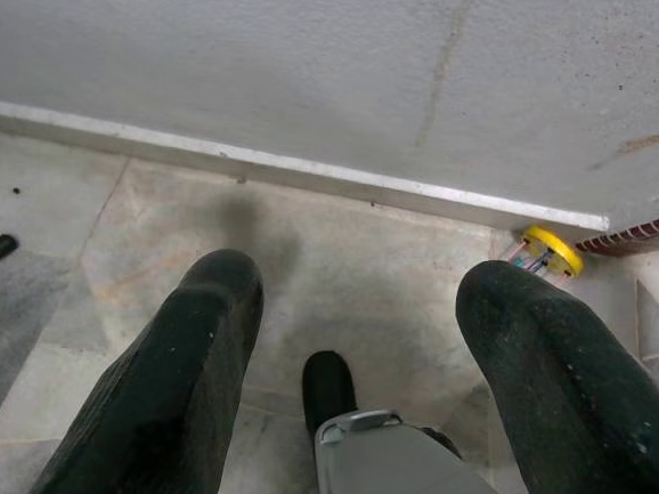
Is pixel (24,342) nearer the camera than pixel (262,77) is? No
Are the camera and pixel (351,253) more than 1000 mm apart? No
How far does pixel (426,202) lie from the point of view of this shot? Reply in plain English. The scene depth at pixel (426,202) is 655 mm.
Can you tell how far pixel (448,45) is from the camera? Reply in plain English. Pixel (448,45) appears at a camera distance of 332 mm.
